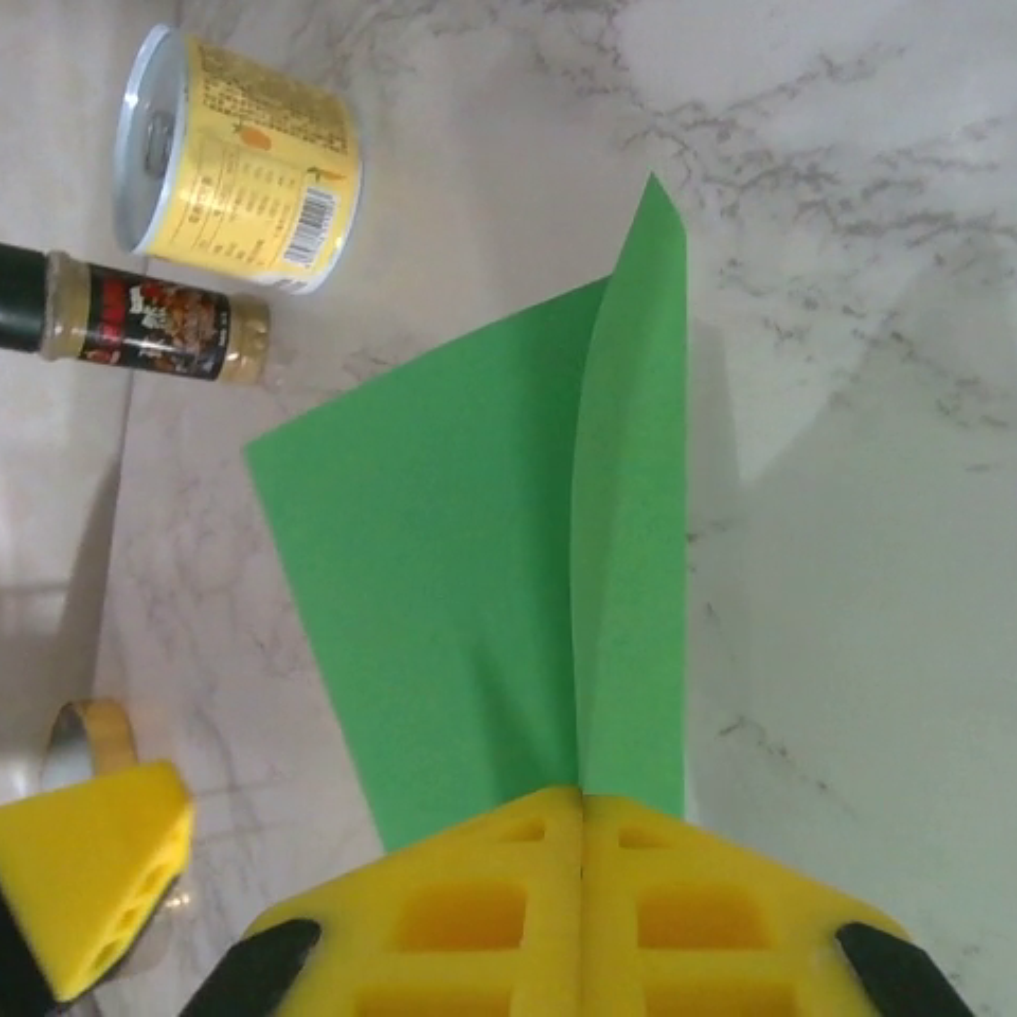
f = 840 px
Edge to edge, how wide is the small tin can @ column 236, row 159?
My estimate is 9.1 cm.

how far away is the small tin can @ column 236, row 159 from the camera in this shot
It's about 26.5 cm away.

